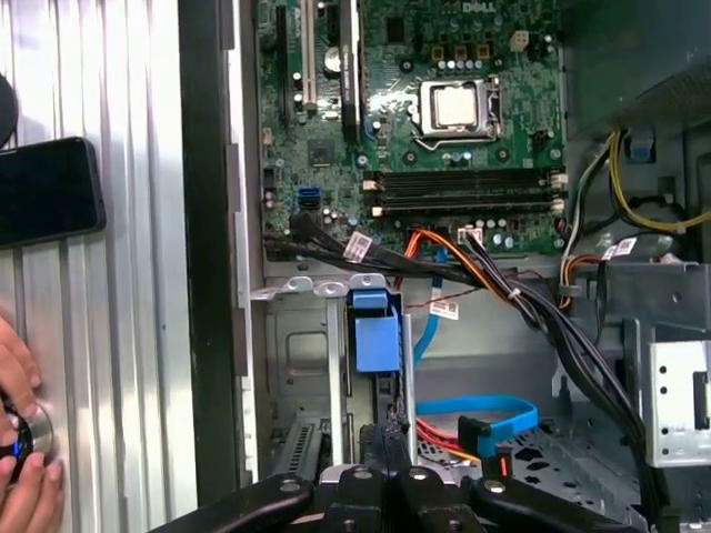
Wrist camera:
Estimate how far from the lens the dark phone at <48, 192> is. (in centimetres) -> 35.6 cm.
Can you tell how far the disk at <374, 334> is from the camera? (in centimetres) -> 21.5 cm.
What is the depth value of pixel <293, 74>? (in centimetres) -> 34.8 cm.
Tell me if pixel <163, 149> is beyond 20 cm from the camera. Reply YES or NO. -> YES.
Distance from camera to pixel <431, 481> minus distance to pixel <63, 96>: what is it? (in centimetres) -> -25.2 cm.
